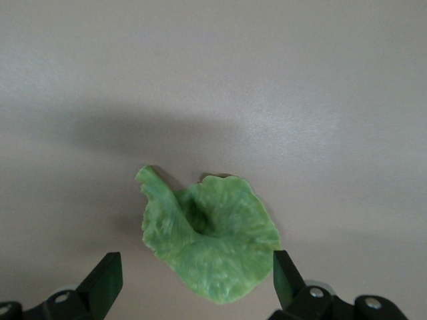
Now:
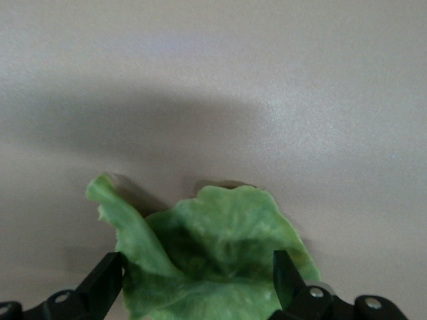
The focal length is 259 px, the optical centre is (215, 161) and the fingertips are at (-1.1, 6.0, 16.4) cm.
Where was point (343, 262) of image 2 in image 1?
[295, 225]
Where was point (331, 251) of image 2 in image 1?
[286, 218]
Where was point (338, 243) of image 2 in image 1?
[291, 213]
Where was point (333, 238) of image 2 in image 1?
[288, 210]
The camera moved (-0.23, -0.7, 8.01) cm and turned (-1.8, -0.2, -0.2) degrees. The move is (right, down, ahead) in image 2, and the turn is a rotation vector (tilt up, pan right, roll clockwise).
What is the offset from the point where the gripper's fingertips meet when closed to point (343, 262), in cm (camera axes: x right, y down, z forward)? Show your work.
Same point in image 1: (295, 225)
Lens distortion: small
Without the rotation = (295, 225) rotated by (1.8, 0.2, 0.2) degrees = (295, 217)
Parallax in x = 295 - 343 = -48 px
Pixels from centre = 295 - 215 = 80 px
Depth = (focal length × move right - pixels from centre × move ahead) / parallax = (259 × (-0.23) - 80 × 8.01) / (-48) = (-59.57 - 640.8) / (-48) = -700.37 / (-48) = 14.6 cm
Right of the camera = (x - centre x) × depth / focal length = (343 - 215) × 14.6 / 259 = 7.2 cm
Down from the camera = (y - centre y) × depth / focal length = (262 - 161) × 14.6 / 259 = 5.7 cm
From the fingertips = (right, down, depth) - fingertips = (7.2, 5.7, 14.6) - (-1.1, 6.0, 16.4) = (8.3, -0.3, -1.8) cm
Between the fingers? no
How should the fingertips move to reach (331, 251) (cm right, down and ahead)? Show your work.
Same point in image 1: (286, 218)
Lens distortion: small
Without the rotation = (286, 218) rotated by (1.8, 0.2, 0.2) degrees = (286, 210)
Parallax in x = 286 - 331 = -45 px
Pixels from centre = 286 - 215 = 71 px
Depth = (focal length × move right - pixels from centre × move ahead) / parallax = (259 × (-0.23) - 71 × 8.01) / (-45) = (-59.57 - 568.71) / (-45) = -628.28 / (-45) = 14.0 cm
Right of the camera = (x - centre x) × depth / focal length = (331 - 215) × 14.0 / 259 = 6.3 cm
Down from the camera = (y - centre y) × depth / focal length = (251 - 161) × 14.0 / 259 = 4.9 cm
From the fingertips = (right, down, depth) - fingertips = (6.3, 4.9, 14.0) - (-1.1, 6.0, 16.4) = (7.4, -1.1, -2.4) cm
Between the fingers? no
